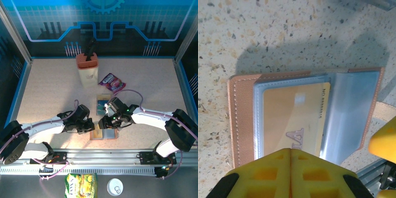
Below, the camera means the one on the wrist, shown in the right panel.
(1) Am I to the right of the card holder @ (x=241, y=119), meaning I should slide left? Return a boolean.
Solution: true
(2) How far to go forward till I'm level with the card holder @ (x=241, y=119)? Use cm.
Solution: 1.6 centimeters.
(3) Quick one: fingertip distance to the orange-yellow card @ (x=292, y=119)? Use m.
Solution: My estimate: 0.030 meters.
